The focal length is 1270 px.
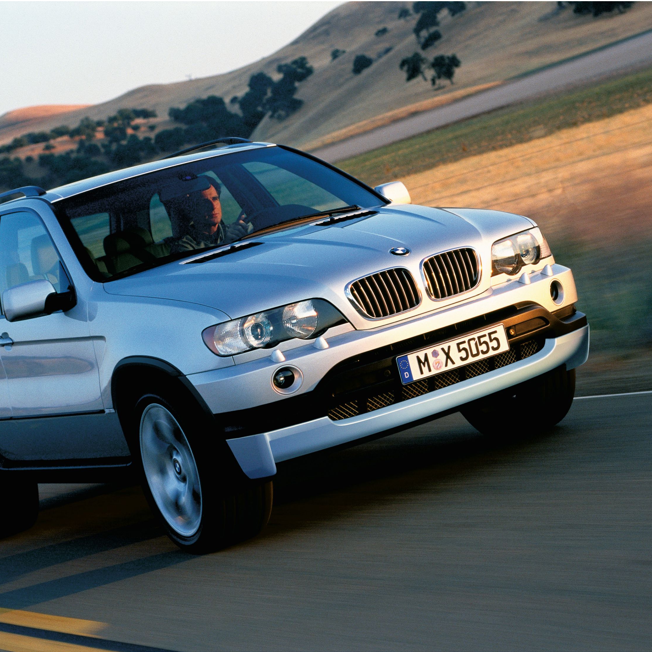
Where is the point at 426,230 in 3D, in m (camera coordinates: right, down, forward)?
(0.47, -0.44, 5.93)

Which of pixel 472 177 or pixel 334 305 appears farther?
pixel 472 177

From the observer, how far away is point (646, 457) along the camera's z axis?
5910 mm

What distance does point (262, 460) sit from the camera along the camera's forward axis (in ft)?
17.3

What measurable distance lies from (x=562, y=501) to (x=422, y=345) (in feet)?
2.91

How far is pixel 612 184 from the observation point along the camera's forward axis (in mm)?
17436

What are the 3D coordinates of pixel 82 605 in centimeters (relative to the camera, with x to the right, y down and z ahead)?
(-105, 121, 549)

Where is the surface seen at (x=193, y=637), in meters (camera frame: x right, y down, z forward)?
(-0.49, 1.15, 4.69)

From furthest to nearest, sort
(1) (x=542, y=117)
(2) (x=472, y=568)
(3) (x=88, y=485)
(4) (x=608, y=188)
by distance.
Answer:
(1) (x=542, y=117), (4) (x=608, y=188), (3) (x=88, y=485), (2) (x=472, y=568)

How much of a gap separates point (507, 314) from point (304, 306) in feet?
3.43

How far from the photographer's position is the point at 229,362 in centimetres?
530

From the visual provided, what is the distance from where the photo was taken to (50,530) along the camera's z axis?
7.48 meters

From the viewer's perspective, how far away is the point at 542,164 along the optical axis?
25.8 metres

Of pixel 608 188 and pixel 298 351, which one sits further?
pixel 608 188

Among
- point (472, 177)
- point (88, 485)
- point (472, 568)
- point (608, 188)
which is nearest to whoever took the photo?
point (472, 568)

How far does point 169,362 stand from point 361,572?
1218 mm

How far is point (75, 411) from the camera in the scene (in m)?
6.28

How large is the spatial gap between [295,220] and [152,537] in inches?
70.4

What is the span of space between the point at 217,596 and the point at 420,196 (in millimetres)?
22993

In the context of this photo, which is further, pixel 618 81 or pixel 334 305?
pixel 618 81

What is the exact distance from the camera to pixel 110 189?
6.71 metres

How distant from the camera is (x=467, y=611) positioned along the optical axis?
172 inches

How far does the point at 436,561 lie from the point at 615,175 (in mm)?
14576
